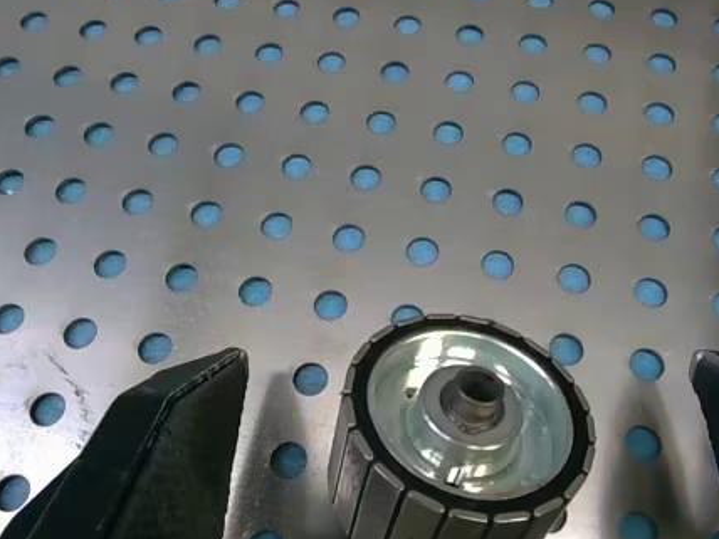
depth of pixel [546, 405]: 0.094 metres
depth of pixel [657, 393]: 0.120 metres
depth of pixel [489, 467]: 0.087 metres
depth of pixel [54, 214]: 0.142 metres
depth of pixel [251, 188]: 0.144 metres
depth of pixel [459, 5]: 0.171 metres
